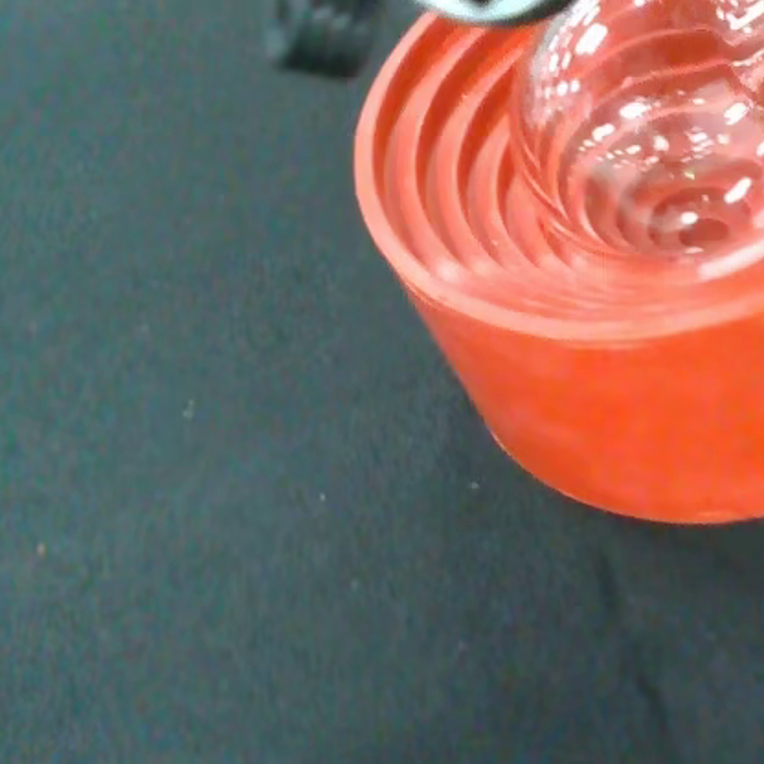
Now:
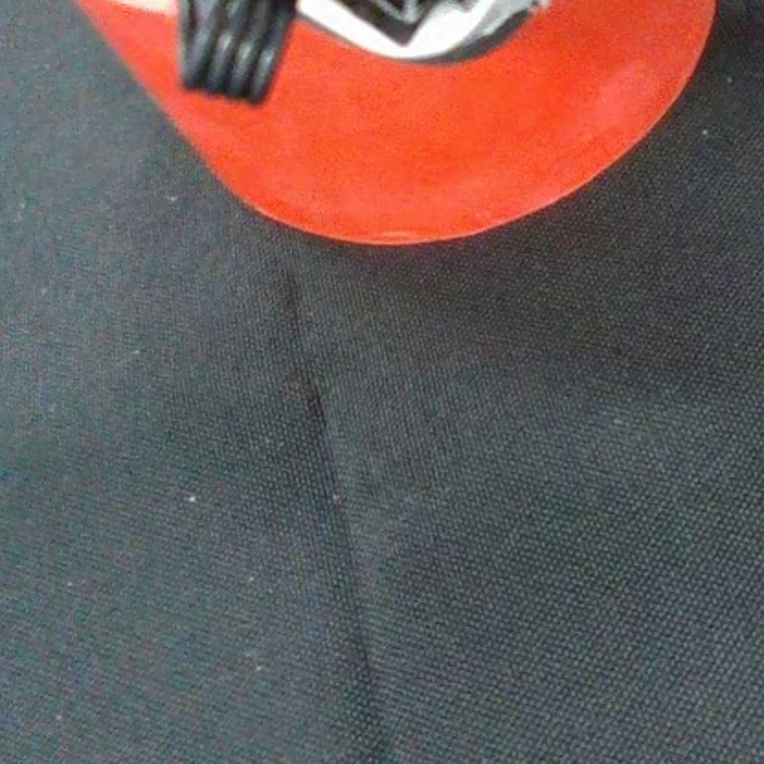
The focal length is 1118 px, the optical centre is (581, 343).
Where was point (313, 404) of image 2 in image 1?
[651, 700]
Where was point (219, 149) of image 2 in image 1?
[552, 449]
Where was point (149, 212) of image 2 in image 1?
[451, 500]
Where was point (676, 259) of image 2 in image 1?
out of view
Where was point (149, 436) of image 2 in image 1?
[487, 737]
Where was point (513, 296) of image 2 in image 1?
out of view
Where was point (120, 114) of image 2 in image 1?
[408, 404]
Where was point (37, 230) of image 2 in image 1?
[342, 523]
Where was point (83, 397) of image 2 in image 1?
[412, 696]
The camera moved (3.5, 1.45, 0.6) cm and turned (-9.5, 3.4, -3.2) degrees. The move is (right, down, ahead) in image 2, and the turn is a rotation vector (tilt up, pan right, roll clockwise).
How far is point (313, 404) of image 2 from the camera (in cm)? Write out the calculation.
In image 1: (651, 700)
Lens distortion: small
Without the rotation = (651, 700) rotated by (9.5, -3.4, 3.2) degrees = (569, 505)
Shift in x = 569 − 313 = 256 px
Pixels from centre = 569 − 581 = -12 px
Depth = (focal length × move right − pixels from centre × move ahead) / shift = (1118 × 3.5 − (-12) × 0.6) / 256 = (3913 − (-7.2)) / 256 = 3920.2 / 256 = 15.3 cm
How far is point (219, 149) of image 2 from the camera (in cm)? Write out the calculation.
In image 1: (552, 449)
Lens distortion: small
Without the rotation = (552, 449) rotated by (9.5, -3.4, 3.2) degrees = (485, 260)
Shift in x = 485 − 219 = 266 px
Pixels from centre = 485 − 581 = -96 px
Depth = (focal length × move right − pixels from centre × move ahead) / shift = (1118 × 3.5 − (-96) × 0.6) / 266 = (3913 − (-57.6)) / 266 = 3970.6 / 266 = 14.9 cm
